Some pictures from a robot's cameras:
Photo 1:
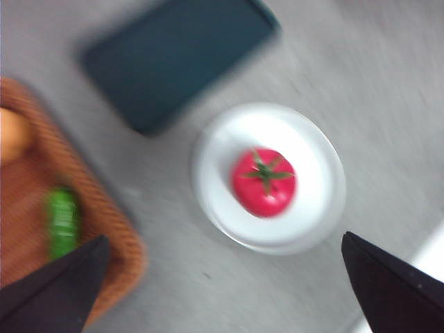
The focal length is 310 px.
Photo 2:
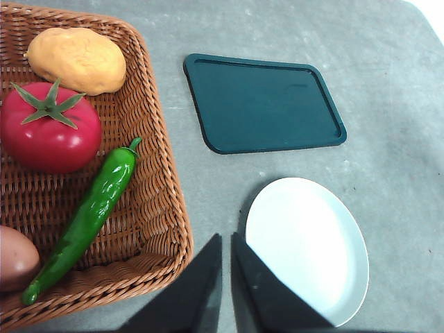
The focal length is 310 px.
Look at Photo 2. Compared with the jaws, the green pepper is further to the left in the image.
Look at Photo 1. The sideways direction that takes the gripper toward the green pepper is left.
